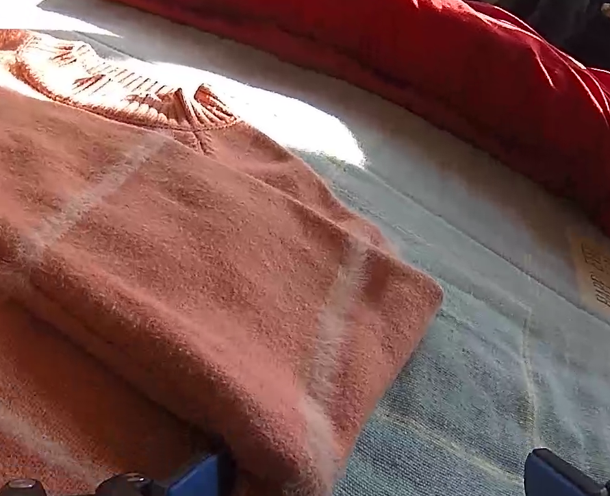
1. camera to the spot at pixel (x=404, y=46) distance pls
Around 51.5 cm.
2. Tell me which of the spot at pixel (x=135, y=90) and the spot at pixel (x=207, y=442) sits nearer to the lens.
The spot at pixel (x=207, y=442).
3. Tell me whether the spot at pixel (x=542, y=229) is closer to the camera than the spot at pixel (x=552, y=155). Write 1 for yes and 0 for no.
1
